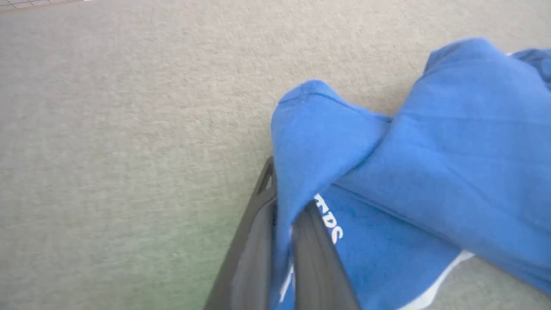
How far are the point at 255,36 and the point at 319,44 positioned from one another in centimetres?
5.2

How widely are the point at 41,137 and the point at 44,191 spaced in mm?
36

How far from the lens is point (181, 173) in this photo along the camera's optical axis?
12.0 cm

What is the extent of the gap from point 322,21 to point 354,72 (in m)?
0.06

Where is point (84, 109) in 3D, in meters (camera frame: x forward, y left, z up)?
(0.131, 0.122, 0.024)

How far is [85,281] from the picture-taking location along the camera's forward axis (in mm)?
98

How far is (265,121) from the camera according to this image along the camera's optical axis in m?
0.14

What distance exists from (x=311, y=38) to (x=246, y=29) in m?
0.05

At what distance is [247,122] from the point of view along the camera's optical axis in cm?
13.6

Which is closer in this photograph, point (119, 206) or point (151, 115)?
point (119, 206)

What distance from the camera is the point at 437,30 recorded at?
196 millimetres

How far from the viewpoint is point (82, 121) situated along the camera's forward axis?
0.420 feet

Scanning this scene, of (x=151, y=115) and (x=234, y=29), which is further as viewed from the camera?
(x=234, y=29)

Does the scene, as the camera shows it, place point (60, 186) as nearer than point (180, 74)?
Yes

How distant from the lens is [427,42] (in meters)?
0.19

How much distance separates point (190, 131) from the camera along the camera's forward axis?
0.13 meters

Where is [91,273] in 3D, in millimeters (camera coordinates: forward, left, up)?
(99, 91, -63)
